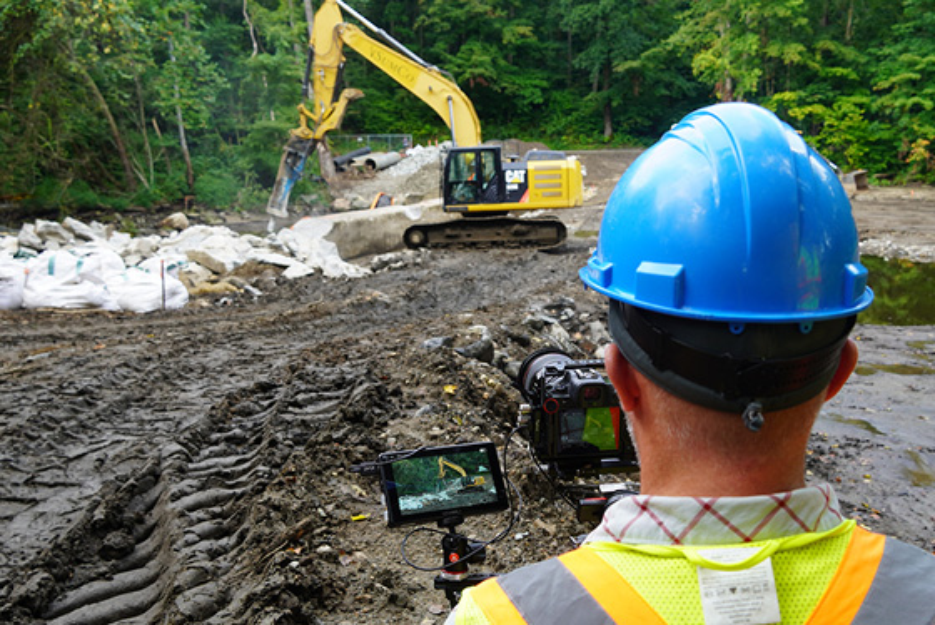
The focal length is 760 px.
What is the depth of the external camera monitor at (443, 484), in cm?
181.2
